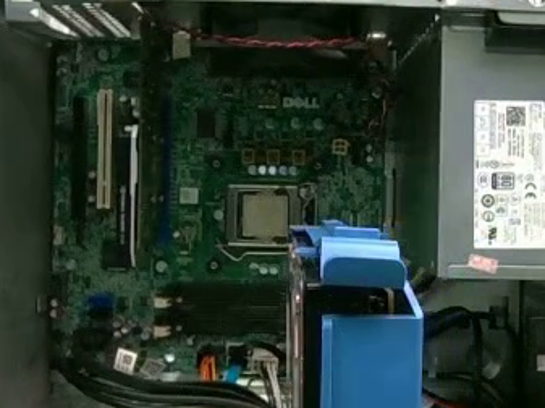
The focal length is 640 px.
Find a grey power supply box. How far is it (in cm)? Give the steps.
Pixel: (513, 167)
Opposite edges: (491, 274), (500, 25)
Size in the image = √((500 − 491)² + (274 − 25)²) = 249 px
True size ≈ 13.0 cm
Distance from the camera = focal length × true size ÷ size in the image = 640 × 13.0 ÷ 249 = 33.4 cm
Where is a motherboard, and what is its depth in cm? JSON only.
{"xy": [225, 167], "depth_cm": 47.3}
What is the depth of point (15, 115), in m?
0.396
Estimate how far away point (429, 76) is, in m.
0.366
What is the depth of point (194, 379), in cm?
46.0
